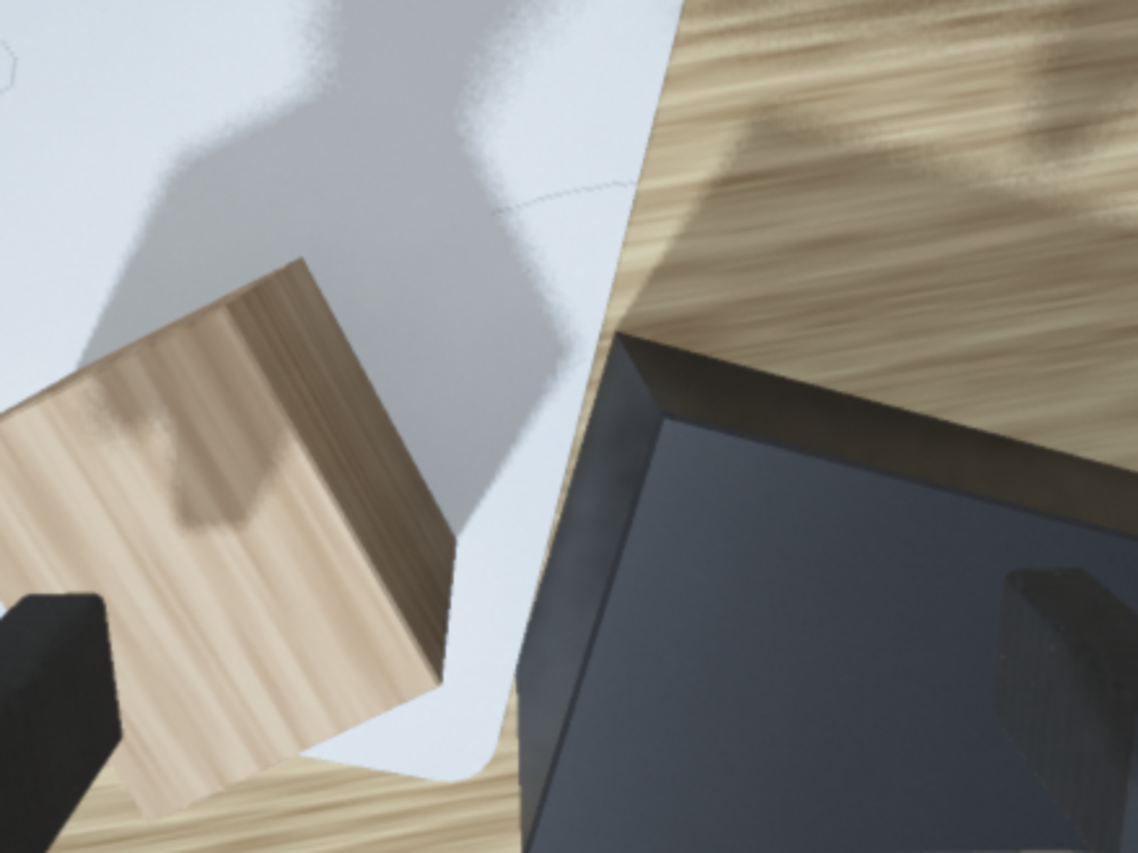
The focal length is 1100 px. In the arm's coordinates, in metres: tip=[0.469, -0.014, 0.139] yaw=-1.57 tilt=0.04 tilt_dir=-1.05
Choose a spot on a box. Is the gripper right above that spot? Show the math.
Box: pixel (854, 618)
Spot straight below the gripper: (534, 447)
Error right in the picture ≈ 0.041 m
Error up in the picture ≈ -0.009 m
Picture right, in the arm's axes = (cos(yaw), sin(yaw)) = (cos(-1.57), sin(-1.57)) = (0.001, -1.000)
Picture up, in the arm's axes = (-sin(yaw), cos(yaw)) = (1.000, 0.001)
Move = error right * picture right + error up * picture up = 0.041 * (0.001, -1.000) + (-0.009) * (1.000, 0.001) = (-0.009, -0.041) m
Target = tip + move = (0.469, -0.014) + (-0.009, -0.041) = (0.460, -0.055) m
Distance to move = sqrt((-0.009)^2 + (-0.041)^2) = 0.042 m
Lined up (within 0.02 m)? 0.042 >= 0.02, so no
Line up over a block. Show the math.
Block: pixel (219, 535)
Spot straight below the gripper: (534, 447)
Error right in the picture ≈ -0.043 m
Error up in the picture ≈ 0.006 m (as if seen from straight overhead; perspective puts the point's pixel below the landing spot)
Picture right, in the arm's axes = (cos(yaw), sin(yaw)) = (cos(-1.57), sin(-1.57)) = (0.001, -1.000)
Picture up, in the arm's axes = (-sin(yaw), cos(yaw)) = (1.000, 0.001)
Move = error right * picture right + error up * picture up = -0.043 * (0.001, -1.000) + 0.006 * (1.000, 0.001) = (0.006, 0.043) m
Target = tip + move = (0.469, -0.014) + (0.006, 0.043) = (0.475, 0.029) m
Distance to move = sqrt(0.006^2 + 0.043^2) = 0.043 m
Lined up already (within 0.02 m)? 0.043 >= 0.02, so no
